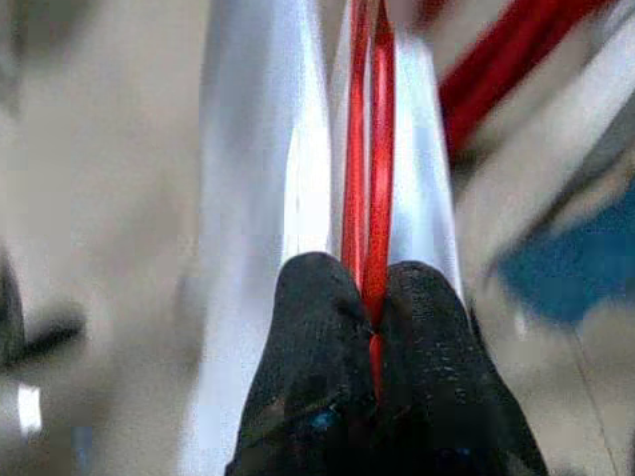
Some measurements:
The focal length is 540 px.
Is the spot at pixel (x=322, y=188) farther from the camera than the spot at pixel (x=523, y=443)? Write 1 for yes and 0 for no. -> 1
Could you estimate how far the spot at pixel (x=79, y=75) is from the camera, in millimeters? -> around 954 millimeters
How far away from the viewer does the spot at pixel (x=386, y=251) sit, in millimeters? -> around 88 millimeters
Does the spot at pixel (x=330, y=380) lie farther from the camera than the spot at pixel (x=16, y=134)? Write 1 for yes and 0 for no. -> 0
